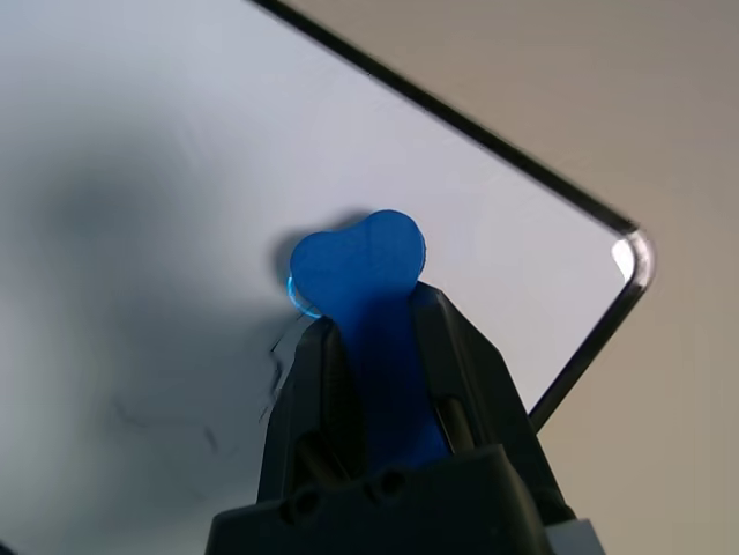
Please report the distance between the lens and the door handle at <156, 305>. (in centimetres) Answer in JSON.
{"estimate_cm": null}

Check: the blue eraser at <358, 271> nearer than 8.9 cm to camera? Answer in JSON.
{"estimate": false}

